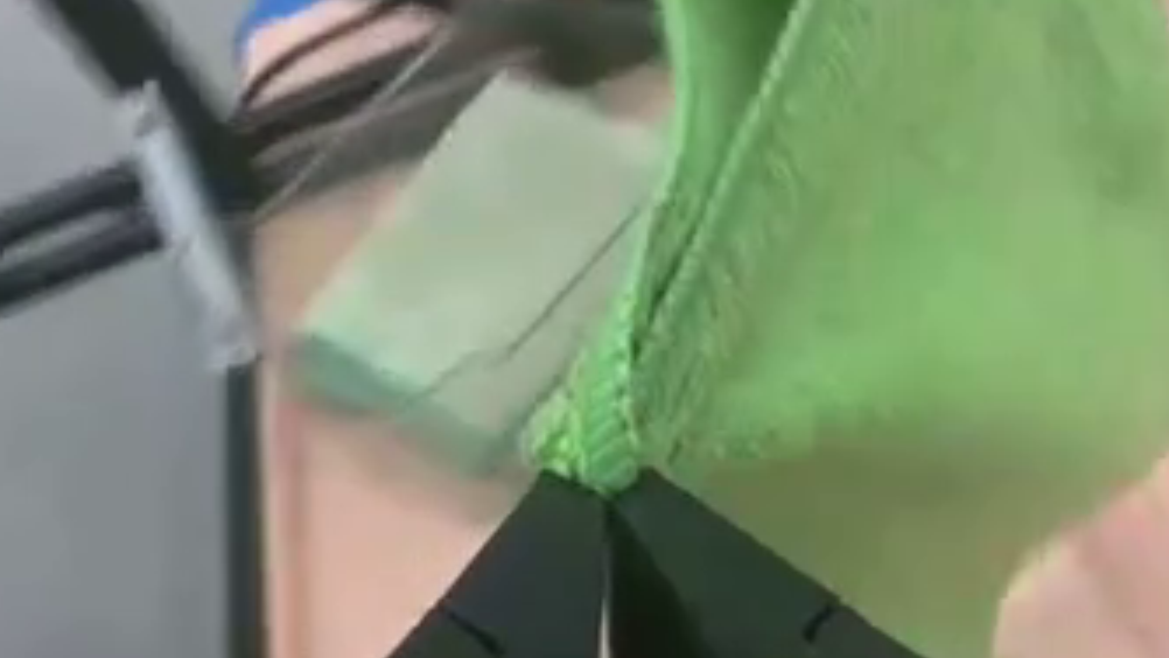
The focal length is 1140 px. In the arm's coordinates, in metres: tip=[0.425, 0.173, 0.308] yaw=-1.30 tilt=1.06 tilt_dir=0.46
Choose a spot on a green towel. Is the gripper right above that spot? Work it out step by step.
Green towel: pixel (467, 299)
Spot straight below the gripper: below the picture
Gap right in the picture: about -0.116 m
Gap up in the picture: about 0.275 m
Picture right, in the arm's axes = (cos(yaw), sin(yaw)) = (cos(-1.30), sin(-1.30)) = (0.267, -0.964)
Picture up, in the arm's axes = (-sin(yaw), cos(yaw)) = (0.964, 0.267)
Move = gap right * picture right + gap up * picture up = -0.116 * (0.267, -0.964) + 0.275 * (0.964, 0.267) = (0.234, 0.185) m
Goal = tip + move = (0.425, 0.173) + (0.234, 0.185) = (0.659, 0.358) m
Distance to move = sqrt(0.234^2 + 0.185^2) = 0.298 m
Lined up (within 0.02 m)? 0.298 >= 0.02, so no
